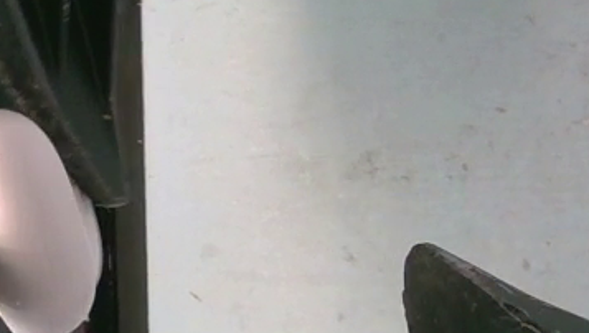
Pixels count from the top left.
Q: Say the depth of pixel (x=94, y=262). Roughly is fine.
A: 17 cm
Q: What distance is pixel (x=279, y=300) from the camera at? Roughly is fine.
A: 32 cm
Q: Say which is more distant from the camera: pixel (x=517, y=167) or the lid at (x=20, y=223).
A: Pixel (x=517, y=167)
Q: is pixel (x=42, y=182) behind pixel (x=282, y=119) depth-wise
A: No
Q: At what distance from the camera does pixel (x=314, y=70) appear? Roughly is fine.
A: 31 cm
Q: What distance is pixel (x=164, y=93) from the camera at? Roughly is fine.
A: 33 cm
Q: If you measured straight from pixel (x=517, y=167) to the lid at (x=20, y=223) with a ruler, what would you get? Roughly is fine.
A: 20 cm
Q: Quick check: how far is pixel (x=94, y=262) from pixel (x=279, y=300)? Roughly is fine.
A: 16 cm
